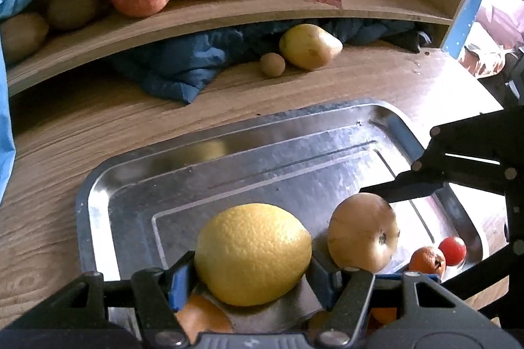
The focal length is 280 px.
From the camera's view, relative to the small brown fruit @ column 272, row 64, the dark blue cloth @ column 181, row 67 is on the left.
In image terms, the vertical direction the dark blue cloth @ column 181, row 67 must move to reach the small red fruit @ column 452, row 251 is down.
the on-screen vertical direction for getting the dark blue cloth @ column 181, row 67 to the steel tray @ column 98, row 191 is down
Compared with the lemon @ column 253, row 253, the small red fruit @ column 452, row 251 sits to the right in the photo.
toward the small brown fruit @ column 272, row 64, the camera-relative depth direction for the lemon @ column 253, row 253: farther
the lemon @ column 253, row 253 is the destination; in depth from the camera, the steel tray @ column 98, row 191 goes closer
